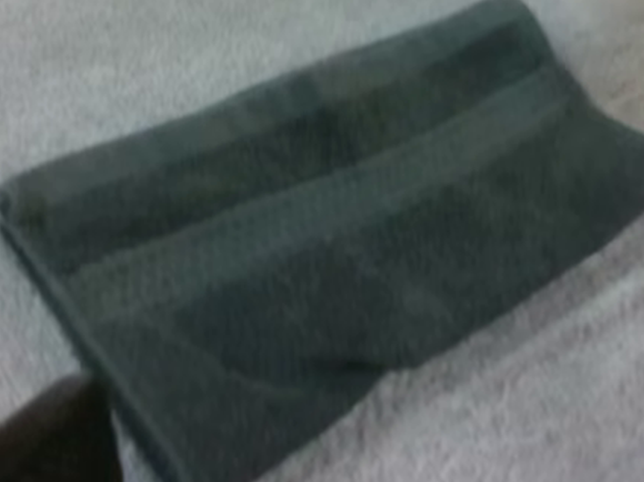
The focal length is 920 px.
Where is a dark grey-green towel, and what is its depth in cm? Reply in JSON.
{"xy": [265, 252], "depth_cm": 35.6}
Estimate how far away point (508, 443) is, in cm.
36.2
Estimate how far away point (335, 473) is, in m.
0.33
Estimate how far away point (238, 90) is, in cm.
38.6
